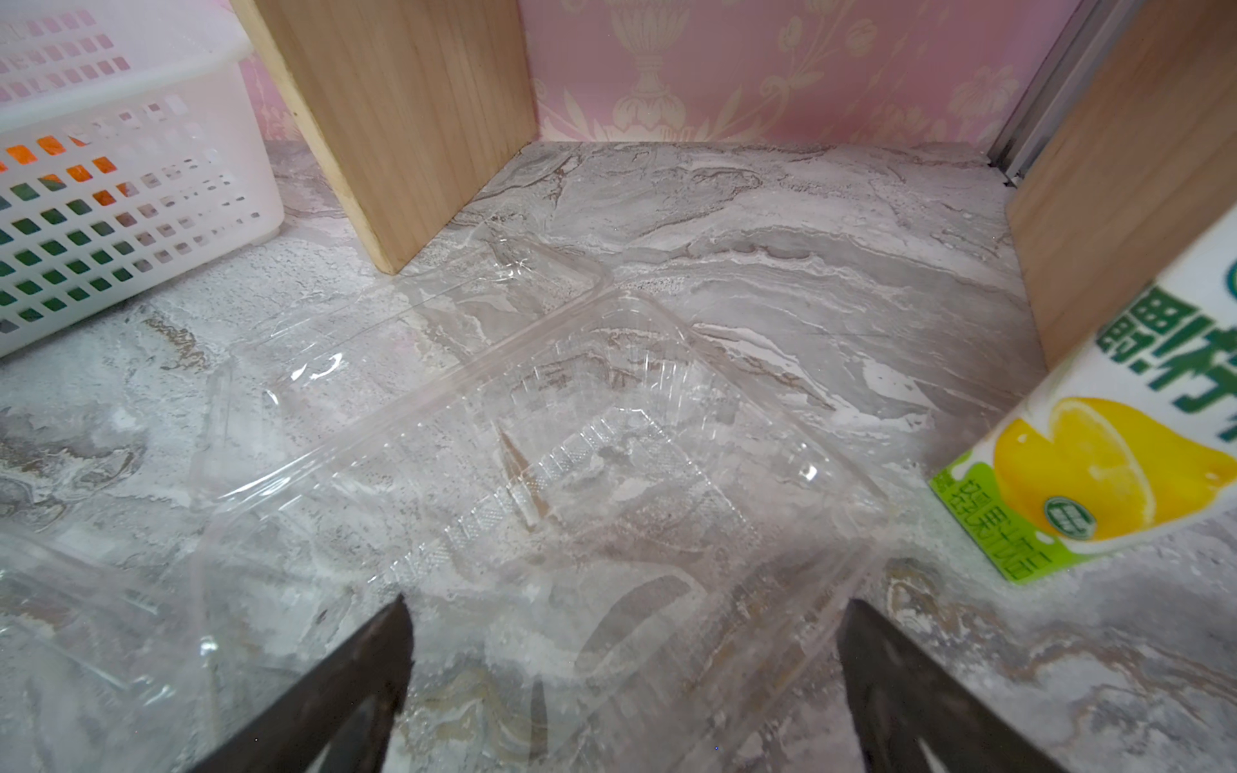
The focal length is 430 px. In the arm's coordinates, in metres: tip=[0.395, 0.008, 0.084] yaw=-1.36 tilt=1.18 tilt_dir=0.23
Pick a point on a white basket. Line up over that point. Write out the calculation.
White basket: pixel (135, 178)
Going straight down, the gripper lands at: (625, 684)
Offset right in the image ≈ -0.260 m
Offset up in the image ≈ 0.199 m
Image right, in the arm's axes = (cos(yaw), sin(yaw)) = (cos(-1.36), sin(-1.36)) = (0.209, -0.978)
Image up, in the arm's axes = (-sin(yaw), cos(yaw)) = (0.978, 0.209)
Move = offset right × image right + offset up × image up = -0.260 × (0.209, -0.978) + 0.199 × (0.978, 0.209) = (0.140, 0.296) m
Goal = tip + move = (0.395, 0.008) + (0.140, 0.296) = (0.535, 0.304) m
Length of the move = √(0.140² + 0.296²) = 0.327 m
Lined up to begin with (within 0.02 m)? 0.327 ≥ 0.02, so no
